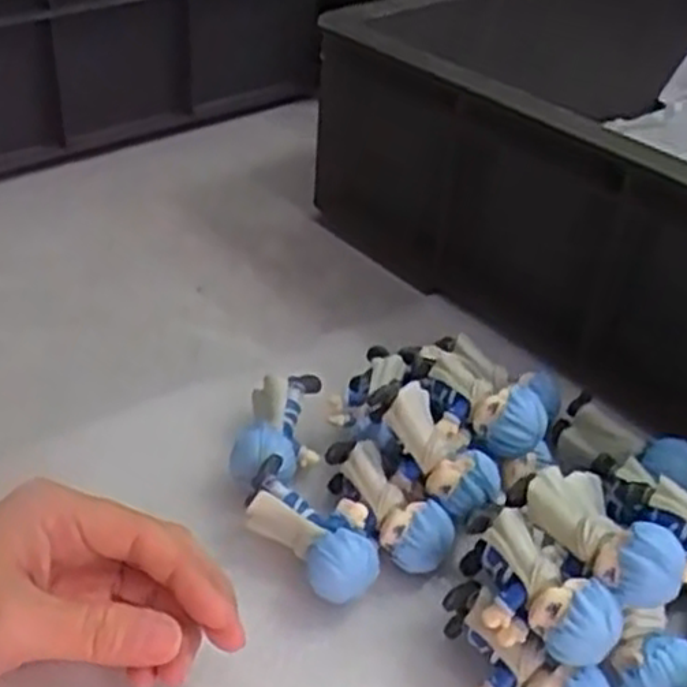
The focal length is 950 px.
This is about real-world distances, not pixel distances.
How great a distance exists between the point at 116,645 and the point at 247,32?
2.026 ft

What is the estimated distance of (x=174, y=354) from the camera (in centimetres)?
50.2

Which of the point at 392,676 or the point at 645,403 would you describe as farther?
the point at 645,403

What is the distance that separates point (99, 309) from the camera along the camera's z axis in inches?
21.23

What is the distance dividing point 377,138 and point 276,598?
11.40 inches

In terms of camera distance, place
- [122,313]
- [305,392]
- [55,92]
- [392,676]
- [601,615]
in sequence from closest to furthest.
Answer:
1. [601,615]
2. [392,676]
3. [305,392]
4. [122,313]
5. [55,92]

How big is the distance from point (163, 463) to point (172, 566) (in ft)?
0.418

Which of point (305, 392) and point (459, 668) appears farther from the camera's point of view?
point (305, 392)

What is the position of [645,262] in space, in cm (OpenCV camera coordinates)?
(13.5, -3.5, 44.3)

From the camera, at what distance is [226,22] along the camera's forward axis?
809mm

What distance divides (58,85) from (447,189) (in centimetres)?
28.3

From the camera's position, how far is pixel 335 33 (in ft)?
1.761

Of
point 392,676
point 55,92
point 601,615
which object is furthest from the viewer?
point 55,92

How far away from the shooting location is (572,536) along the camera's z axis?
0.323 m

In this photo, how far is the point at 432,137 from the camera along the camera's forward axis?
1.673 feet

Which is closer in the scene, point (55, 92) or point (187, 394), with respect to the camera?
point (187, 394)

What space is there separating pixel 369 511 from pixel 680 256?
17.6 cm

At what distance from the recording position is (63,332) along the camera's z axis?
20.43 inches

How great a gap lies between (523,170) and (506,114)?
0.097ft

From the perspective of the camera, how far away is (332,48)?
54.2 centimetres

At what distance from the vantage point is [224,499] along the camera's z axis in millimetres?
402

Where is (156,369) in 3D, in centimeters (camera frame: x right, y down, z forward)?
(-9.7, 1.4, 49.1)

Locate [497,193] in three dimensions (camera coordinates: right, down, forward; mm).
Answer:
(77, -75, 498)
